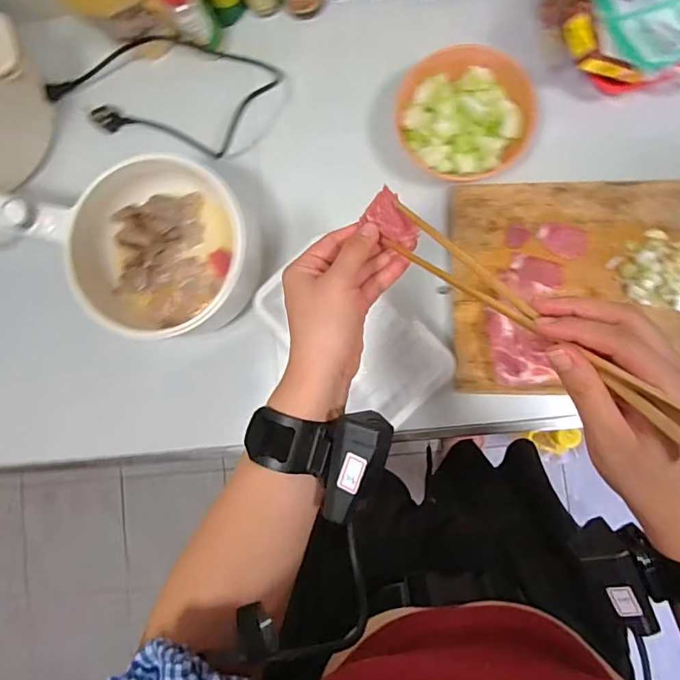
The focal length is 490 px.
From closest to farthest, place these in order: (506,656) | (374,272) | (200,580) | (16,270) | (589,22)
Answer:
(506,656), (200,580), (374,272), (589,22), (16,270)

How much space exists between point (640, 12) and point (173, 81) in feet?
1.78

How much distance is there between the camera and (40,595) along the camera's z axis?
145.9 centimetres

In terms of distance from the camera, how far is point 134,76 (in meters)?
0.62

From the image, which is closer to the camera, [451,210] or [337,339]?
[337,339]

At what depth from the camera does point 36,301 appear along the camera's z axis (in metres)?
0.69

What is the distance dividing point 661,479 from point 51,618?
1.68 meters

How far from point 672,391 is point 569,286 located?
1.017 ft

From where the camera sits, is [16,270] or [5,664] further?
[5,664]

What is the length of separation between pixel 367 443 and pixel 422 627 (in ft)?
0.41

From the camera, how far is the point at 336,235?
14.62 inches

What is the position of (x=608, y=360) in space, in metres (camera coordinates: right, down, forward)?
(0.145, 0.010, 0.261)

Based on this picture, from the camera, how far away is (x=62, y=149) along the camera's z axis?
2.087ft

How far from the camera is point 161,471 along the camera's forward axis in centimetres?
146.2

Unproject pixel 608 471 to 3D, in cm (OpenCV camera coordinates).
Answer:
(15.2, 7.3, 27.8)

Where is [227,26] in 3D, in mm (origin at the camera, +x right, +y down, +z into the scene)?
(-141, -400, 606)

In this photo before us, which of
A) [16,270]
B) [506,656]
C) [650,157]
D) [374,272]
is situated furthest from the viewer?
[16,270]

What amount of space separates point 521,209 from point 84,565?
59.00 inches

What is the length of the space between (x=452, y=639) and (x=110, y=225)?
0.54 meters

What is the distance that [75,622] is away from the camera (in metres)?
1.45

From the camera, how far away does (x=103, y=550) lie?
143.3 centimetres

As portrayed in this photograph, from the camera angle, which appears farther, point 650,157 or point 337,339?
point 650,157

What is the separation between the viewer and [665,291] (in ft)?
1.68
